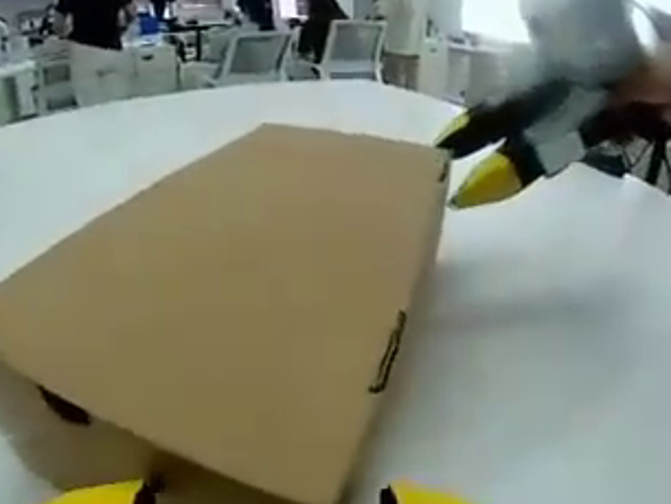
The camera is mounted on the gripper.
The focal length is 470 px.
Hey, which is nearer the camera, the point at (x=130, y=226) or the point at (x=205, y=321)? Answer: The point at (x=205, y=321)
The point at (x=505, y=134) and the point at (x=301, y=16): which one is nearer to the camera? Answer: The point at (x=505, y=134)
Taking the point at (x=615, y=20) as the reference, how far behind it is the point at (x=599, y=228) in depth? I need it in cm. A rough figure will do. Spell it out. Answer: Twenty-five centimetres
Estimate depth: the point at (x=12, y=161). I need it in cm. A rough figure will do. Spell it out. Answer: Fifty-eight centimetres
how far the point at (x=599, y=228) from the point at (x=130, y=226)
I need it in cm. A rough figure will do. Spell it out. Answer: Forty-nine centimetres
